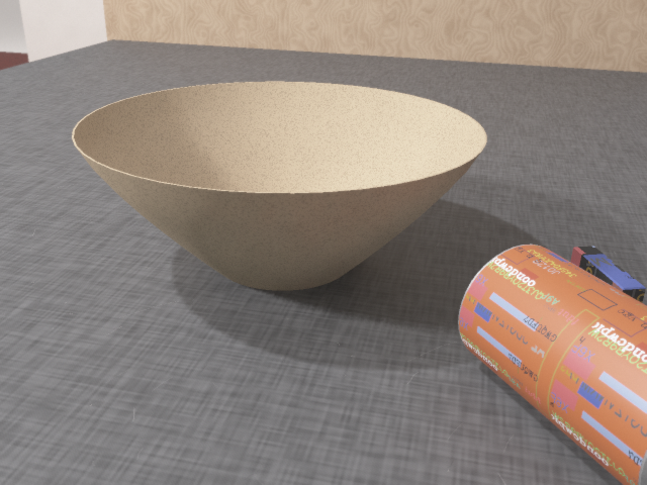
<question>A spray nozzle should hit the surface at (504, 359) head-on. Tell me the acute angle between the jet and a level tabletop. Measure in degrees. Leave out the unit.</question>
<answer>6</answer>
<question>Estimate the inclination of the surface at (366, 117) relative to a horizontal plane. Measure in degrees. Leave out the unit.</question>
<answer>55</answer>
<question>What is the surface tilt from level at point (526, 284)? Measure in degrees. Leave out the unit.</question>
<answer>33</answer>
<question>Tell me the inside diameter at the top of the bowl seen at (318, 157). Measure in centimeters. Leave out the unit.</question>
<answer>25.1</answer>
